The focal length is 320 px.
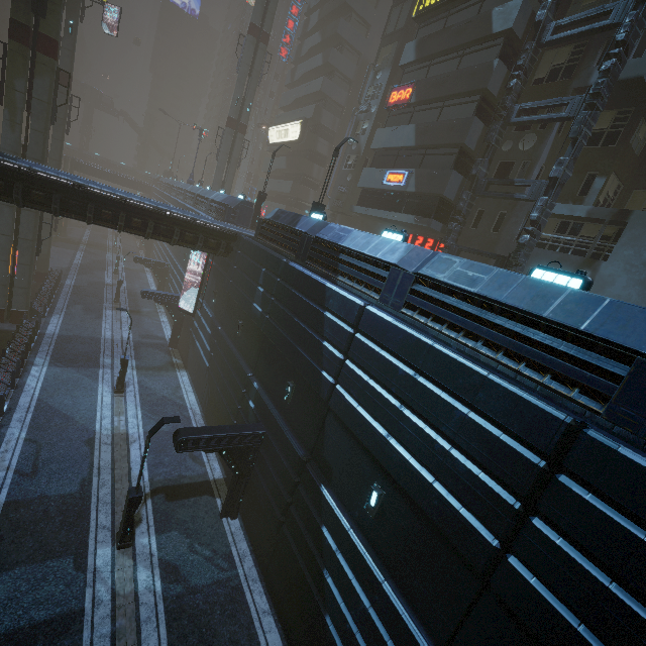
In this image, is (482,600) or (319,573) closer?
(482,600)

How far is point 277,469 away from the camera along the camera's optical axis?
12875 millimetres

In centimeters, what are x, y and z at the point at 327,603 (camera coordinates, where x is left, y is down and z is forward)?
(-14, 836, 964)

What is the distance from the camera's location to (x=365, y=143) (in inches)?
1138

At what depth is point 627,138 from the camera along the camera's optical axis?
16578mm

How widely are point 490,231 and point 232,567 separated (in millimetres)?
22274

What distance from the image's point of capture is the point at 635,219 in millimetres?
14758

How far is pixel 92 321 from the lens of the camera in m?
28.6

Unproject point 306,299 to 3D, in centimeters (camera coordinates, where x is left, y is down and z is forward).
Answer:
(66, -94, 1282)

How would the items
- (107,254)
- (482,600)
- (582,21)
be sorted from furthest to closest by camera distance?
(107,254), (582,21), (482,600)

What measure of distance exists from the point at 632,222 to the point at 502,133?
8.48 meters

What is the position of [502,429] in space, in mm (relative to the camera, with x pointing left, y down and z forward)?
(-3642, 2165, 6566)

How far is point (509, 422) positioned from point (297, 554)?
29.6 feet

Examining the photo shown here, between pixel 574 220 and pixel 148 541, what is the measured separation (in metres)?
25.4

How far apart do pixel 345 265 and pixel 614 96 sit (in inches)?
722

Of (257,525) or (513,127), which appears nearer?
(257,525)

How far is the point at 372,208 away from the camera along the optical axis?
25172 mm

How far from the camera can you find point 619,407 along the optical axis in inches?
211

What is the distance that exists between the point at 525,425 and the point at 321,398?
672 centimetres

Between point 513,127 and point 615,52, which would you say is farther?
point 513,127

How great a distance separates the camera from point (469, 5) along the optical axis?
20.3 meters

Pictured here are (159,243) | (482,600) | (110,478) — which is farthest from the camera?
(159,243)

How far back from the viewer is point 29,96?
67.2ft
